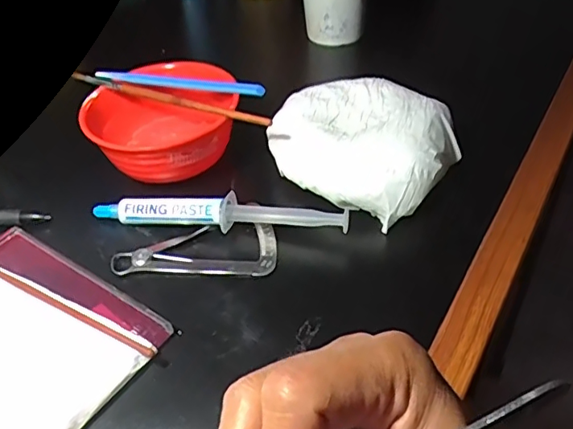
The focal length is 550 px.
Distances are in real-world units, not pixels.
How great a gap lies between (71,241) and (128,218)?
1.59 inches

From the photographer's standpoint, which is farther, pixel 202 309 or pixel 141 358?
pixel 202 309

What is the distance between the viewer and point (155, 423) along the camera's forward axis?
10.57 inches

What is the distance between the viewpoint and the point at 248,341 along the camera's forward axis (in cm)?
29.7

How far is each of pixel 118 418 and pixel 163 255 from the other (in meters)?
0.104

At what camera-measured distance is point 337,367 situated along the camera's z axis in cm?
16.6

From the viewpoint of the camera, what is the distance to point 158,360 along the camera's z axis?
11.51 inches

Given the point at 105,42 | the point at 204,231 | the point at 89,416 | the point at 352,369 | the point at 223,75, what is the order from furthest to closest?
the point at 105,42 > the point at 223,75 > the point at 204,231 > the point at 89,416 > the point at 352,369

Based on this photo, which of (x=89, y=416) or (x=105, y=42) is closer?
(x=89, y=416)

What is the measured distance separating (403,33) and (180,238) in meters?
0.613

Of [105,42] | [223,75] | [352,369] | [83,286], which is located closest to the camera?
[352,369]

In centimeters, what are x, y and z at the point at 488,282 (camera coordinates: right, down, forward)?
(11.4, 3.9, 31.2)

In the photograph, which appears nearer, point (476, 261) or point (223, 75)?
point (476, 261)

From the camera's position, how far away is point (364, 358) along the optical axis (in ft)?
0.563

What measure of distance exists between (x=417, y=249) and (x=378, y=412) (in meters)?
0.190

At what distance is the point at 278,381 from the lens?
6.33 inches

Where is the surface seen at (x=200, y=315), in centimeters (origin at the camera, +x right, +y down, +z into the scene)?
(-4.9, 5.7, 31.1)

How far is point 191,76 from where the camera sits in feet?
1.306

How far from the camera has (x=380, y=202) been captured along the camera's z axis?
1.117 ft

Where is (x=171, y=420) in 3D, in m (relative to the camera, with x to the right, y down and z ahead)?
(-0.056, 0.101, 0.269)

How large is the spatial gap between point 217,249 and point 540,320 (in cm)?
99.8

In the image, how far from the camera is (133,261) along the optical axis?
0.342 metres

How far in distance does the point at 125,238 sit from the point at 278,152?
118 mm
